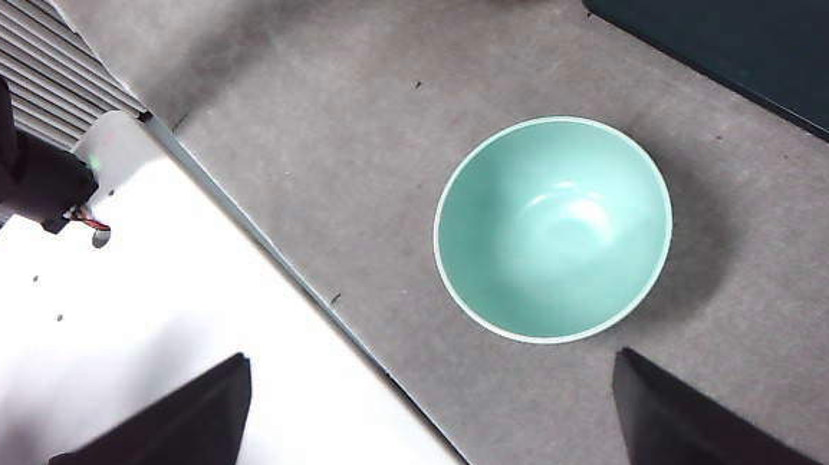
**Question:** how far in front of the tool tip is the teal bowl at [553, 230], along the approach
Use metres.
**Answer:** 0.242

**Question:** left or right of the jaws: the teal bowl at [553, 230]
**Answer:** right

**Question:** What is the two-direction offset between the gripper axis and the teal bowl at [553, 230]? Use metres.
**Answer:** right by 0.070; down by 0.071

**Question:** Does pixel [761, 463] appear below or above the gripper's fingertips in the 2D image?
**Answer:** below

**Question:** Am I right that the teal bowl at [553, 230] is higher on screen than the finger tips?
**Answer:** yes

